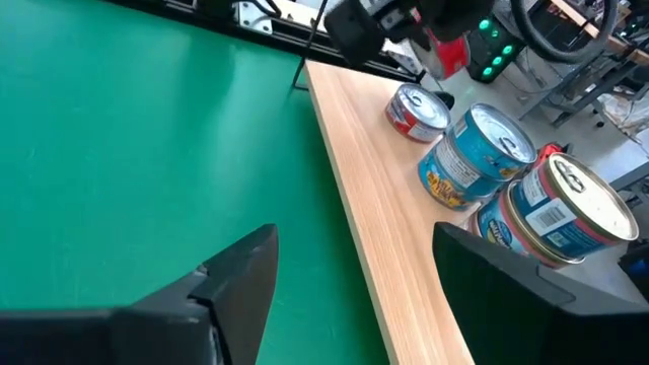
Moving sideways at a steady speed, the tin @ (573, 209) would exit the picture slowest by heading which way, right or left? Answer: left
Sorting the image centre and the tin @ (573, 209) by x ascending, which comes first, the object or the centre? Answer: the centre
